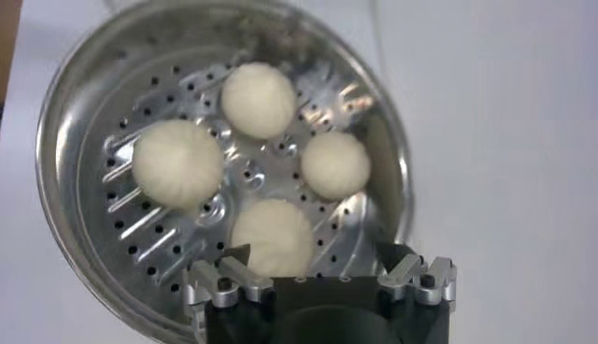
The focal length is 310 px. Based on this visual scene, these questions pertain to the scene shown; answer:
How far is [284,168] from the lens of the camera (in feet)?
1.067

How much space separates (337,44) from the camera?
1.051 feet

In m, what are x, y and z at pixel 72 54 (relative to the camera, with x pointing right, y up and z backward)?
(-0.152, 0.080, -0.203)

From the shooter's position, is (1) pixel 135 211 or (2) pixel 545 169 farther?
(2) pixel 545 169

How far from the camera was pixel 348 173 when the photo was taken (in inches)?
12.40

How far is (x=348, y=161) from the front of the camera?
316 millimetres

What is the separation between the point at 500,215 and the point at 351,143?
10.38 inches

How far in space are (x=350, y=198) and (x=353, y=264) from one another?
2.78 inches

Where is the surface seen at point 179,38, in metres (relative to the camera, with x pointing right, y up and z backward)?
(-0.117, 0.130, -0.294)

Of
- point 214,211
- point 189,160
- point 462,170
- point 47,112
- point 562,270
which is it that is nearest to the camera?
point 47,112

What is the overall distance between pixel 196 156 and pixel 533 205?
1.402ft

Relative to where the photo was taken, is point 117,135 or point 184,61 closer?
point 117,135

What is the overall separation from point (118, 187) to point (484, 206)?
462mm

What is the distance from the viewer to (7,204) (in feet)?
1.041

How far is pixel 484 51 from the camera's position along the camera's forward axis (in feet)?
1.528

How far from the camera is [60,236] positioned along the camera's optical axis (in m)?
0.174

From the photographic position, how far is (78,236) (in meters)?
0.208

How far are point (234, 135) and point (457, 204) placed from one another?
14.37 inches

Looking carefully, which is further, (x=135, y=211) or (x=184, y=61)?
(x=184, y=61)

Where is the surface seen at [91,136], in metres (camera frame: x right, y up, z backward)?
(-0.174, 0.032, -0.252)

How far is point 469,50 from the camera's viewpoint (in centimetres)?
48.6

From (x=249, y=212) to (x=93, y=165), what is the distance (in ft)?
0.431

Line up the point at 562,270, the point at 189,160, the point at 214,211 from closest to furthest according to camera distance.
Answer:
the point at 189,160 < the point at 214,211 < the point at 562,270
